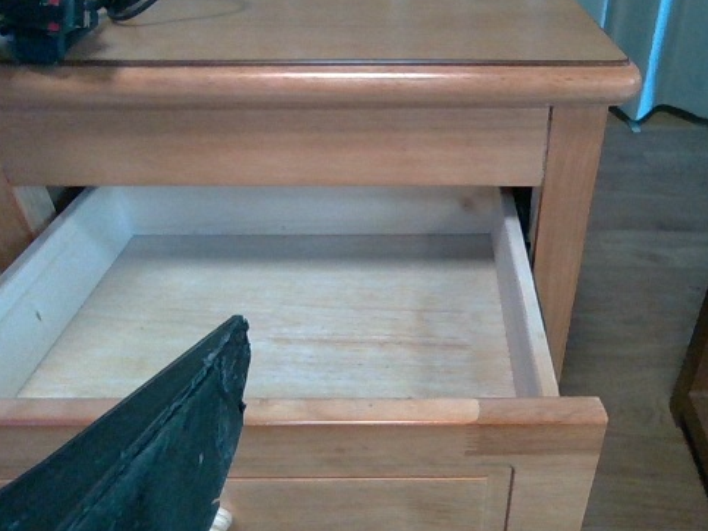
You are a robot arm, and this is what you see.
the drawer at (408, 418) horizontal side vs hand ... Left
the drawer at (408, 418) vert. offset from the tool axis, wrist cam ... Down 14cm
the drawer at (408, 418) approach depth from the gripper tips ... 9cm
